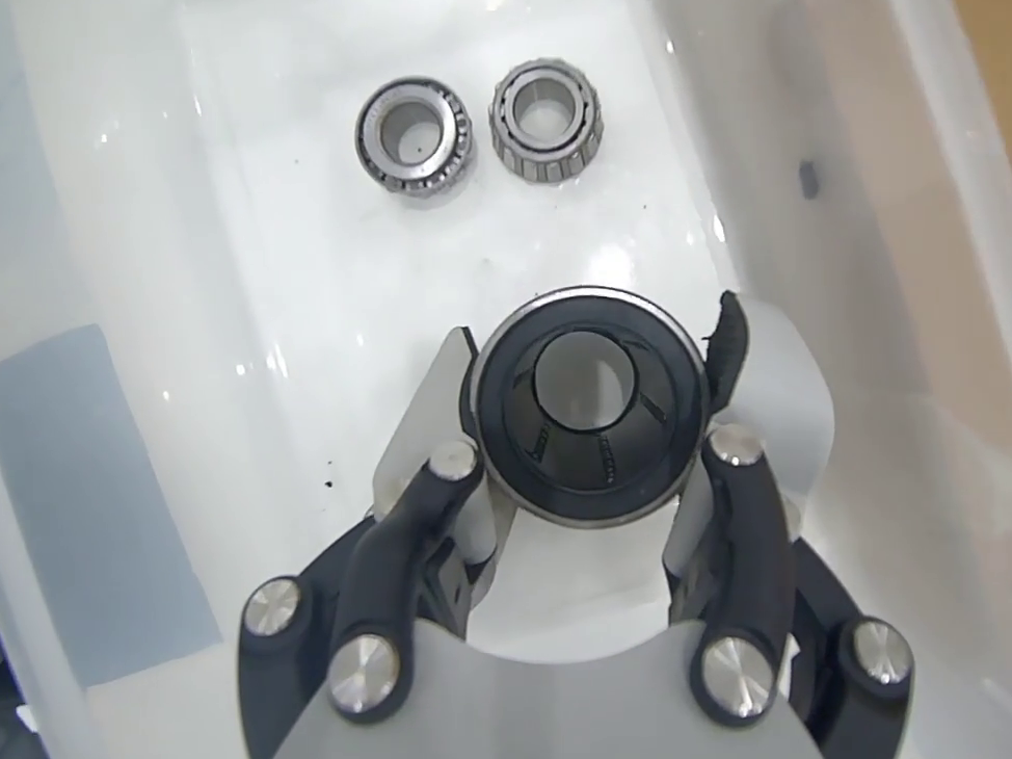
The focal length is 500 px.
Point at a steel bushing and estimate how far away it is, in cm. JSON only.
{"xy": [546, 119], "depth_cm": 16.3}
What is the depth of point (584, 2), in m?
0.170
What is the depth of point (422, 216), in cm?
17.3
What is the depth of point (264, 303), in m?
0.175
